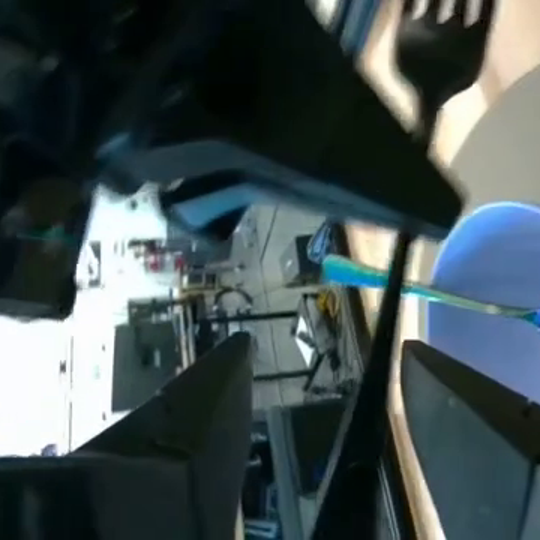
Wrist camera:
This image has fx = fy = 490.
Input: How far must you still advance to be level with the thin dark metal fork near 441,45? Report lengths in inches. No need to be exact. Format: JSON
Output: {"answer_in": 2}
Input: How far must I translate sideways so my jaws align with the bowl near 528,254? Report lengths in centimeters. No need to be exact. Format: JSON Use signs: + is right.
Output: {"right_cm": 13}
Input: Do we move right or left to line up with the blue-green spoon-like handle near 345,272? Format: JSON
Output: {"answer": "right"}
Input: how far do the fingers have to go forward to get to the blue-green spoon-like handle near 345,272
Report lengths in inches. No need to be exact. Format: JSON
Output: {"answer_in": 9}
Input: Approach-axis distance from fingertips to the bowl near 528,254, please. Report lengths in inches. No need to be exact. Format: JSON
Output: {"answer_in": 6}
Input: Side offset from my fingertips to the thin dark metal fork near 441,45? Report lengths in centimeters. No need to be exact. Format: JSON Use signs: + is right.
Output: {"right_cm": 3}
